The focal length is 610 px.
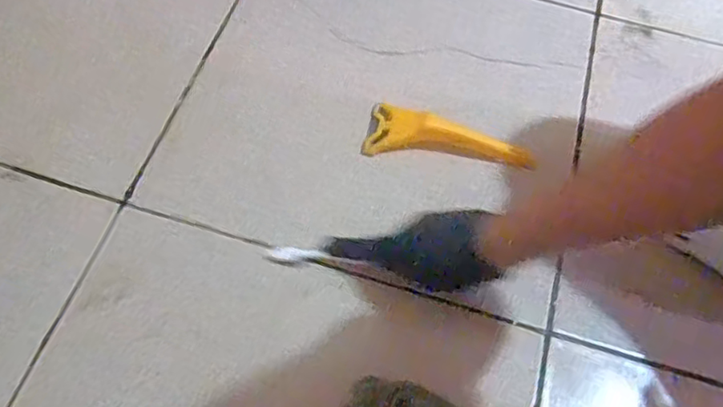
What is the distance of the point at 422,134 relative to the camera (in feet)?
1.959

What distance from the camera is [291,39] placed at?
2.194 ft

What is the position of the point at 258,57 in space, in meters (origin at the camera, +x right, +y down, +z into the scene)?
(-0.111, -0.157, 0.655)

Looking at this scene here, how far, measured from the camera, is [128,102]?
2.142 feet

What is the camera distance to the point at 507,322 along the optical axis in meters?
0.538

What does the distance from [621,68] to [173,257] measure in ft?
1.713

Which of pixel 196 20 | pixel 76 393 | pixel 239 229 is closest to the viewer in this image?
pixel 76 393

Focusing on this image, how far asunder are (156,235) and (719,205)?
493 millimetres

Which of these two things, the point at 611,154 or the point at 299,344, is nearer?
the point at 299,344

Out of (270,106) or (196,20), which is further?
(196,20)

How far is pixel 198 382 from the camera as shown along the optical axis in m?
0.485

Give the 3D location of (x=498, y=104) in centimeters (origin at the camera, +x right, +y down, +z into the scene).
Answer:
(14.3, -10.4, 63.9)

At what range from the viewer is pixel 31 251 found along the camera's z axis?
0.552 m

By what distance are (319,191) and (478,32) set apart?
0.278 metres

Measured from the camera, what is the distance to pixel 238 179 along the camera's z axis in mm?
586

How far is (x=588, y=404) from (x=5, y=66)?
2.187ft

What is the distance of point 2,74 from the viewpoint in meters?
0.643

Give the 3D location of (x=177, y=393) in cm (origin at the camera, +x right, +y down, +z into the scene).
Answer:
(-14.4, 14.9, 47.8)

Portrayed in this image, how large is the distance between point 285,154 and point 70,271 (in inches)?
8.79

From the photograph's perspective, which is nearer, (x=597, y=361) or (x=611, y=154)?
(x=597, y=361)

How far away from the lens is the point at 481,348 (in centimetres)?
52.6

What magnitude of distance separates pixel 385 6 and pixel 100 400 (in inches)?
19.49

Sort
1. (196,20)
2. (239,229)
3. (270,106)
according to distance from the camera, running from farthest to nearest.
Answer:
(196,20), (270,106), (239,229)
